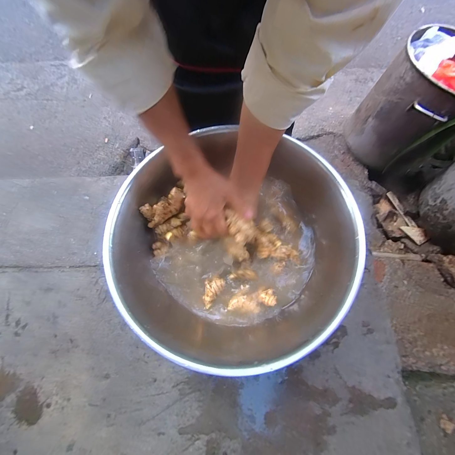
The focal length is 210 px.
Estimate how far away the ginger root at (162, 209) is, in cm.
40.5
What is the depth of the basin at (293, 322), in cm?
37.8
